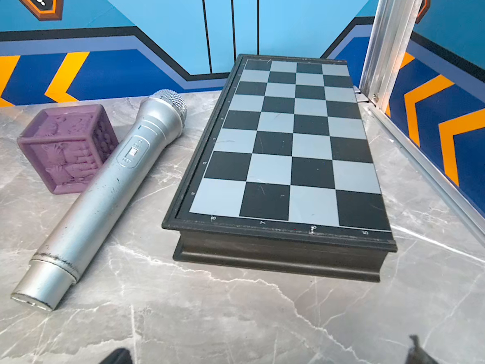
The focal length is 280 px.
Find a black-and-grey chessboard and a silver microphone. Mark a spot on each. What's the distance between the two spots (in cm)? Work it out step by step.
Black-and-grey chessboard: pixel (289, 144), depth ≈ 25.6 cm
Silver microphone: pixel (107, 195), depth ≈ 22.1 cm
Gap in the image plane ≈ 15.6 cm
Depth gap = 25.6 − 22.1 = 3.5 cm
Total distance = √(gap in the image plane² + depth gap²) = √(15.6² + 3.5²) = 16.0 cm
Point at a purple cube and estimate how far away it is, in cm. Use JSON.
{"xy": [68, 152], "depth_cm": 23.6}
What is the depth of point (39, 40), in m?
0.351
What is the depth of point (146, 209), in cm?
24.9
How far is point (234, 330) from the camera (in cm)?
18.0
